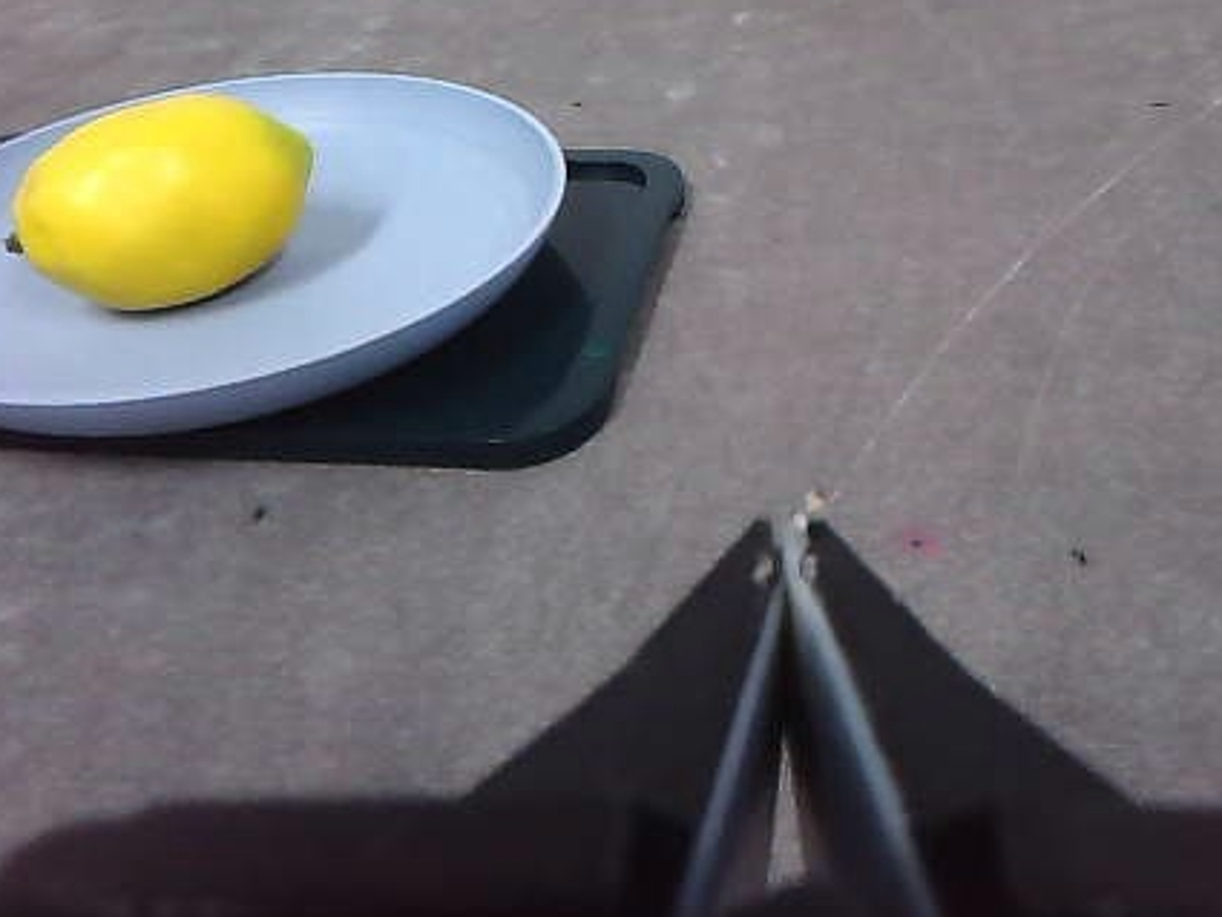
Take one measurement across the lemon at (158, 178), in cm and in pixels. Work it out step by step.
Actual size ≈ 5.6 cm
Opposite edges: (137, 104), (193, 300)
Size in the image = √((193 − 137)² + (300 − 104)²) = 204 px
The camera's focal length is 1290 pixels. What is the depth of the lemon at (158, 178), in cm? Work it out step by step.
Distance from the camera = focal length × actual size / size in the image = 1290 × 5.6 / 204 = 35.4 cm
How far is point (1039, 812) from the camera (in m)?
0.059
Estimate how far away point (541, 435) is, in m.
0.331
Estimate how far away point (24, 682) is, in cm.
27.9
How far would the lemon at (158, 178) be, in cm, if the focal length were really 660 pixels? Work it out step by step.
Distance from the camera = focal length × actual size / size in the image = 660 × 5.6 / 204 = 18.1 cm
